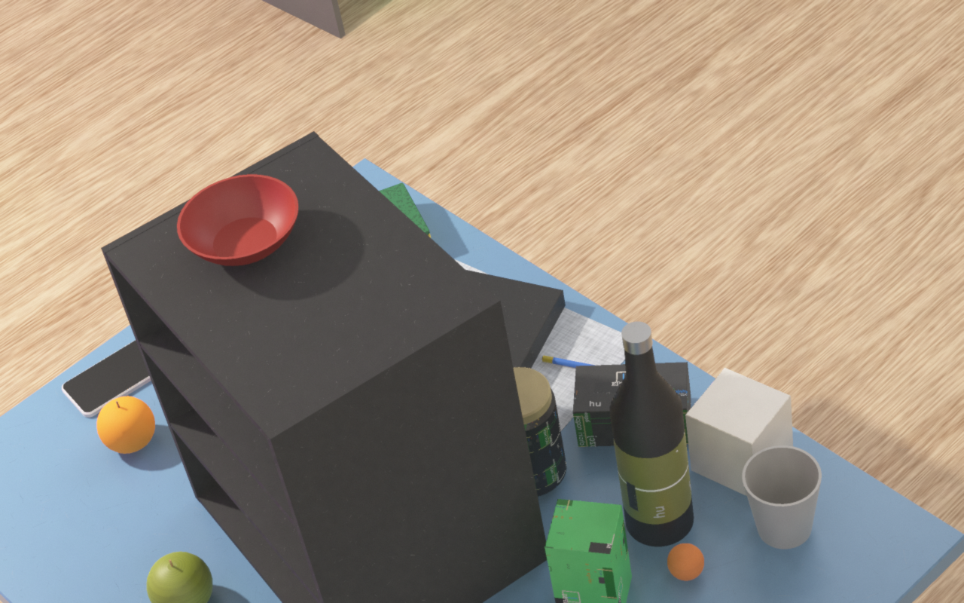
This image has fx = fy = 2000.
distance from camera to the spot at pixel x=581, y=375 (meters)	2.3
more distant of the phone located at x=108, y=380 / the ball located at x=685, y=561	phone
farther-by the spot at pixel x=180, y=35 vs the spot at pixel x=550, y=451 (meters)	1.8
depth at the box located at x=588, y=553 (meters)	2.0
more distant of the spot at pixel x=571, y=355 / the spot at pixel x=312, y=584	spot at pixel x=571, y=355
the spot at pixel x=656, y=489 depth (meters)	2.1
